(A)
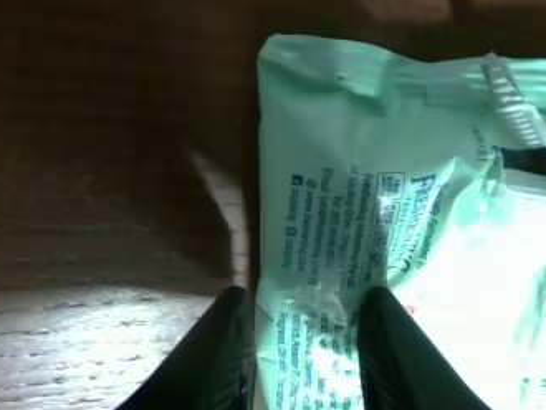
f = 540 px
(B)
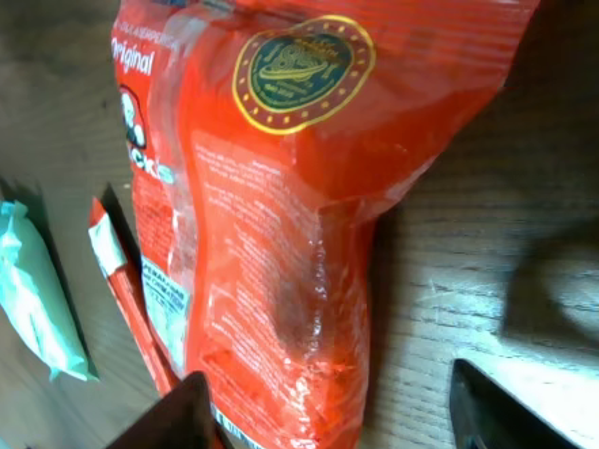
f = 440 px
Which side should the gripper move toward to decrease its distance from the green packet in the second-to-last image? right
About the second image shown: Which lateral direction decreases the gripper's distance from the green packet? left
